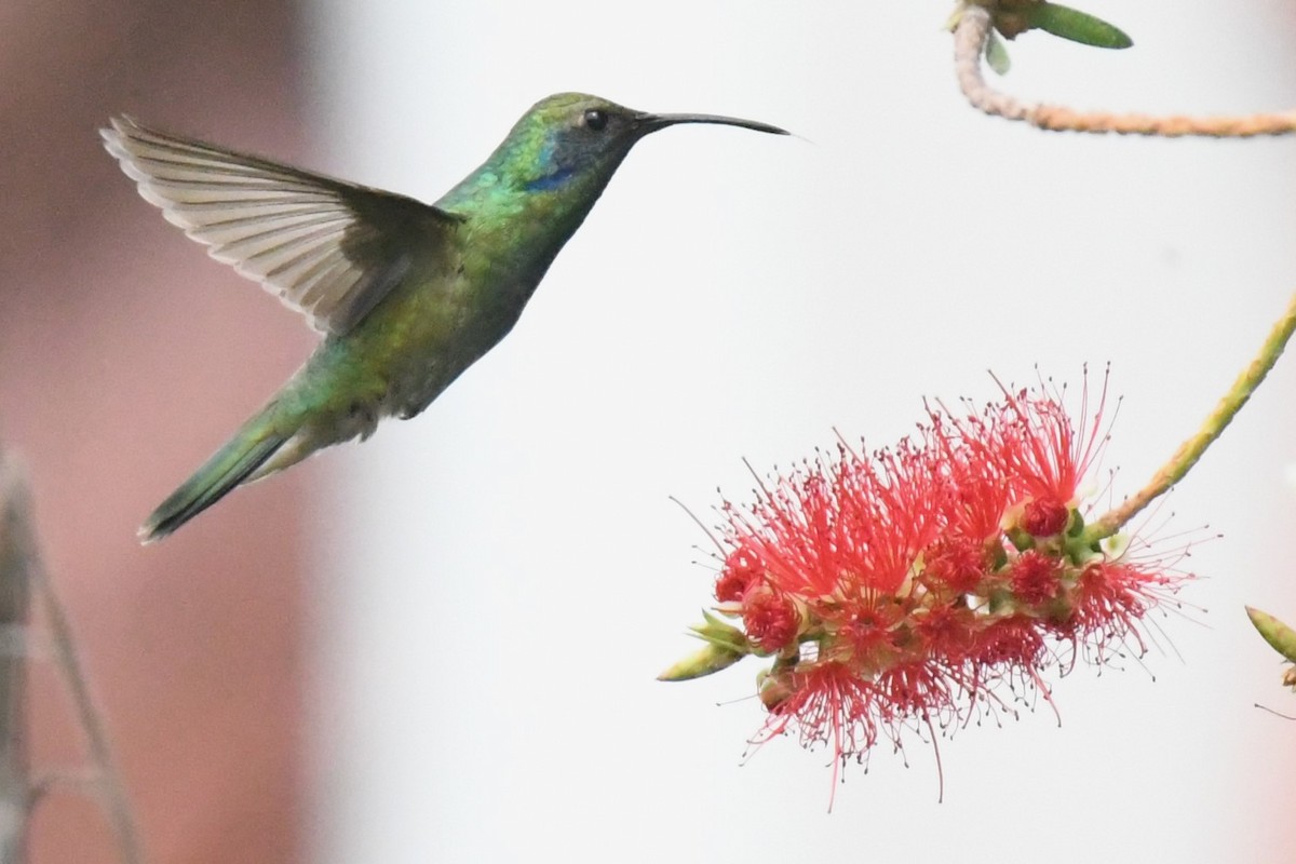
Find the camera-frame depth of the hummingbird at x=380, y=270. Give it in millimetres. 289
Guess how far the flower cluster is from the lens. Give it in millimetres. 244
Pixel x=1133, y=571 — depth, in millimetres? 249
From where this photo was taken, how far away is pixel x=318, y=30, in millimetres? 379
